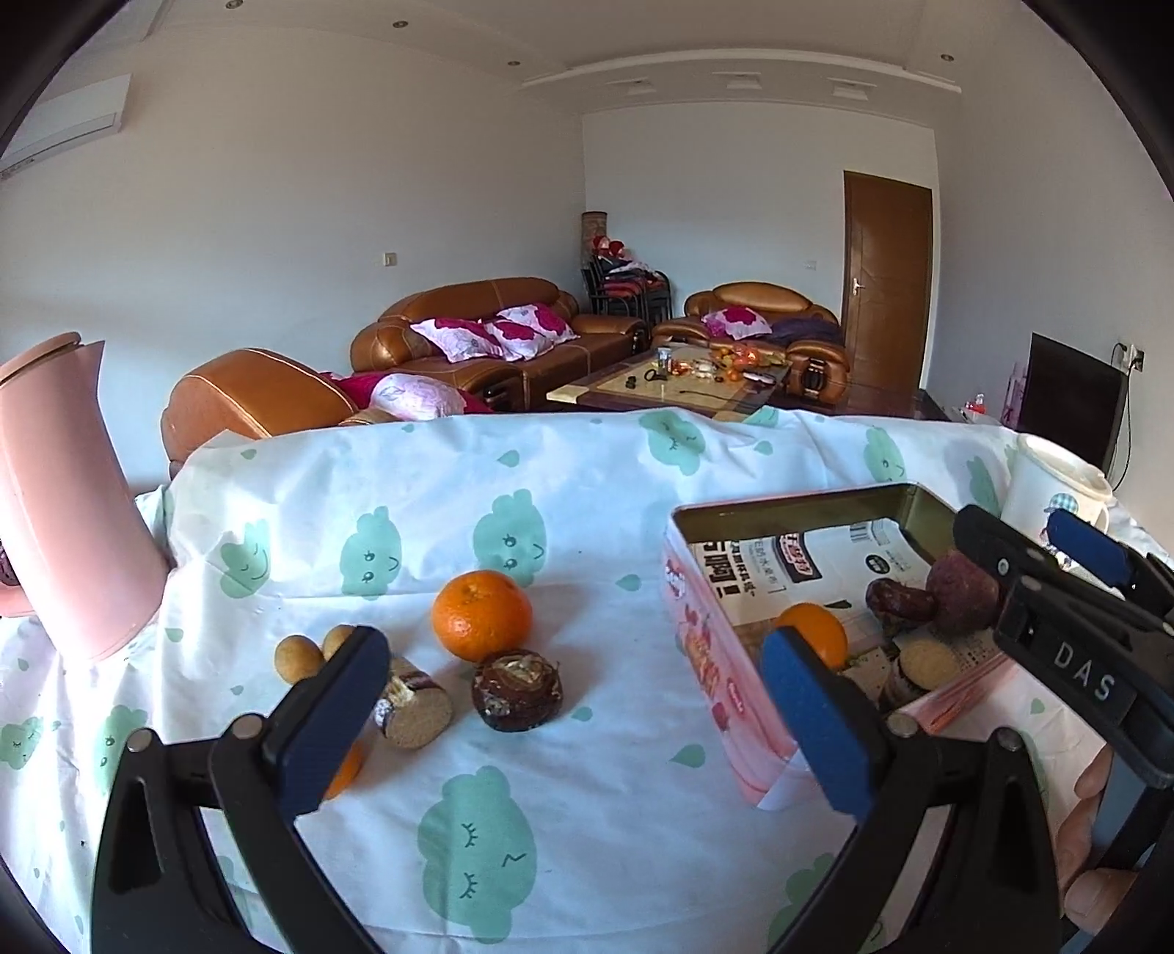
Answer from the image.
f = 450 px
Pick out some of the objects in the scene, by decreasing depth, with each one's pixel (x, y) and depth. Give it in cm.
pink floral pillow: [737, 323]; 314.9 cm
pink floral pillow: [541, 318]; 291.8 cm
brown leather sofa: [819, 371]; 280.4 cm
pink floral pillow: [519, 341]; 254.1 cm
pink floral pillow: [459, 340]; 220.7 cm
brown leather sofa: [389, 343]; 220.4 cm
coffee table: [621, 386]; 175.3 cm
pink floral pillow: [407, 397]; 123.5 cm
brown leather sofa: [259, 393]; 92.7 cm
orange fruit: [476, 615]; 19.2 cm
small round potato: [334, 638]; 18.8 cm
small round potato: [296, 658]; 17.6 cm
orange fruit: [823, 632]; 16.7 cm

